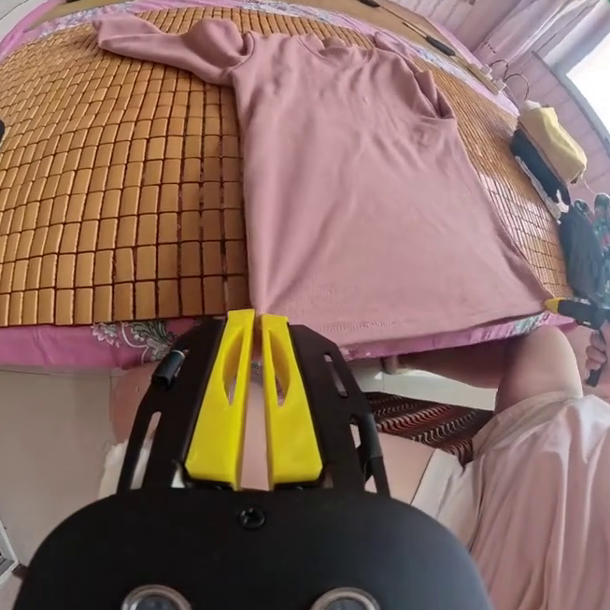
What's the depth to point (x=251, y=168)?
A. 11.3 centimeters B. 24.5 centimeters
B. 24.5 centimeters
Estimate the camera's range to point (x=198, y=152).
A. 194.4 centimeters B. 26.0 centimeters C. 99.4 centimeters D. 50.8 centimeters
B. 26.0 centimeters
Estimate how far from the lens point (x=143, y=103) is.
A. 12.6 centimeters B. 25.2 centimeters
B. 25.2 centimeters
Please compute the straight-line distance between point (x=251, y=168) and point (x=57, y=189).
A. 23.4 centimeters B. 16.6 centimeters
A. 23.4 centimeters
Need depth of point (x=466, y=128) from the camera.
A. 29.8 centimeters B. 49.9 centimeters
B. 49.9 centimeters
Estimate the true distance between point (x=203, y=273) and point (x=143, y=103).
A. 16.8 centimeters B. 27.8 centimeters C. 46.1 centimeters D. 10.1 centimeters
B. 27.8 centimeters
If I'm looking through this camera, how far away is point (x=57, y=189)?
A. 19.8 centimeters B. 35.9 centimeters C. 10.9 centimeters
A. 19.8 centimeters
